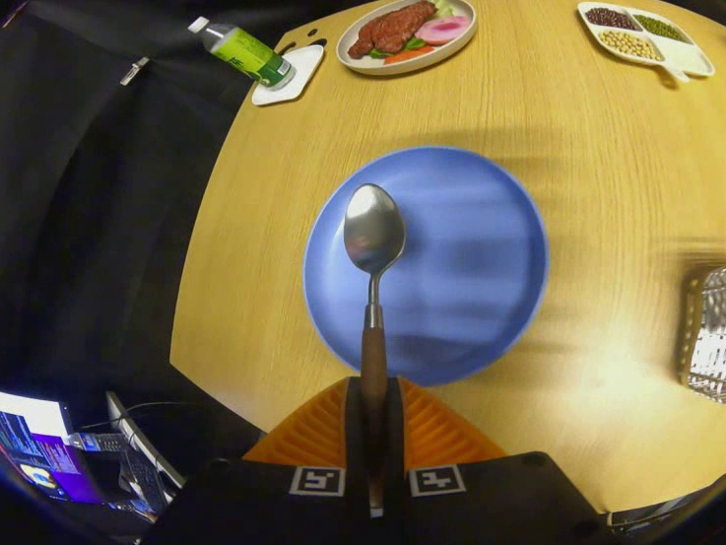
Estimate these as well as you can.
What's the camera's distance to the round blue plate at (468, 272) (mm)?
Approximately 237 mm.
Which has the larger depth value, the point at (262, 327) or the point at (628, 117)?
The point at (262, 327).
Next, the distance between the point at (376, 77) and the round blue plate at (468, 272). [mm]
Approximately 314 mm.
Please report the distance between the lens and the point at (117, 311). [mm]
Approximately 791 mm.
Depth of the point at (263, 367) from the viewer (mm)?
Approximately 338 mm.
distance camera the point at (376, 77)
[mm]
Approximately 344 mm.
Please report the distance between the lens and the point at (140, 388). [mm]
Approximately 875 mm.
